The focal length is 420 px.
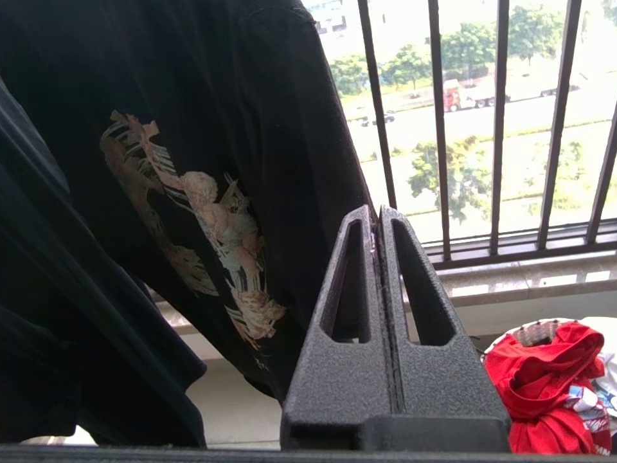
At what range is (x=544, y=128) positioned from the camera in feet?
3.008

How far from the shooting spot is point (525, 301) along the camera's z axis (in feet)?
3.664

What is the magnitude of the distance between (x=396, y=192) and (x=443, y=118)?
232 mm

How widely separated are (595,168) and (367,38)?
0.653 m

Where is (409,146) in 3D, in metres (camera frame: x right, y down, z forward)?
(0.238, -0.201, 0.975)

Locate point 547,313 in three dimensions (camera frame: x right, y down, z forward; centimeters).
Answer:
(68.0, 23.4, 114.6)

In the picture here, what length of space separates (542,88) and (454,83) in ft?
0.614

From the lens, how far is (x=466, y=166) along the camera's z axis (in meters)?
1.001

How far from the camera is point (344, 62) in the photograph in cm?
85.5

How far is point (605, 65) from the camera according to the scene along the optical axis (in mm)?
814

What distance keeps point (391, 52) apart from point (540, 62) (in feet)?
0.996

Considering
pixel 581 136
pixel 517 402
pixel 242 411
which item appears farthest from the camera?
pixel 242 411

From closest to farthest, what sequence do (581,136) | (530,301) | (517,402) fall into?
(517,402) → (581,136) → (530,301)

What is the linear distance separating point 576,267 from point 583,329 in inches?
12.89

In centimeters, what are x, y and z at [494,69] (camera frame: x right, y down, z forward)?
(38.1, -33.3, 83.5)

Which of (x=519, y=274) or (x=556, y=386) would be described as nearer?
(x=556, y=386)

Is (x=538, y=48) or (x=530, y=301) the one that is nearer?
(x=538, y=48)

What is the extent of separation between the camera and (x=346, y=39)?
824mm

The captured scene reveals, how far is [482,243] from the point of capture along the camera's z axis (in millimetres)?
1158

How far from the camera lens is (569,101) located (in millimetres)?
869

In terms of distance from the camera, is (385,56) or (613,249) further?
(613,249)

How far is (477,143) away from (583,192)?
0.340 metres

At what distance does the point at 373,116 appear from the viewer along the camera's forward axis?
0.926m
